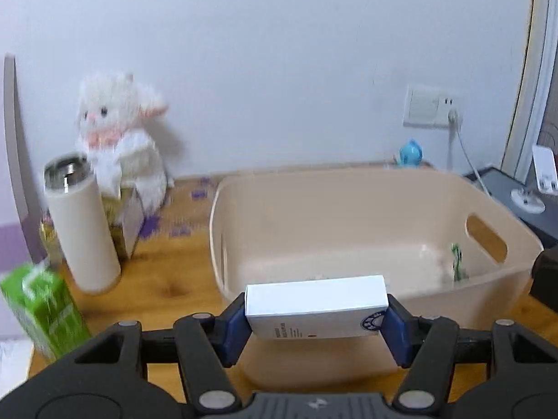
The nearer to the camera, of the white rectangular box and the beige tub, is the white rectangular box.
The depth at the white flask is 0.302 metres.
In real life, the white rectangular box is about 0.057 metres long.
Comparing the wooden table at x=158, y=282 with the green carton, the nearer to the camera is the green carton.
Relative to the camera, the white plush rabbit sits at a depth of 0.432 metres.
